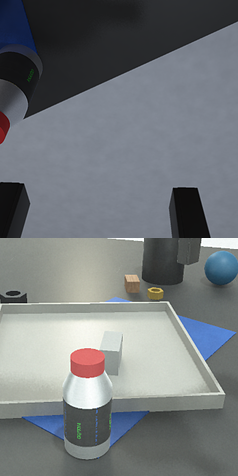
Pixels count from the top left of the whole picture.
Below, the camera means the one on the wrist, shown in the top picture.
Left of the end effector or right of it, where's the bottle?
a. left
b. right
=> a
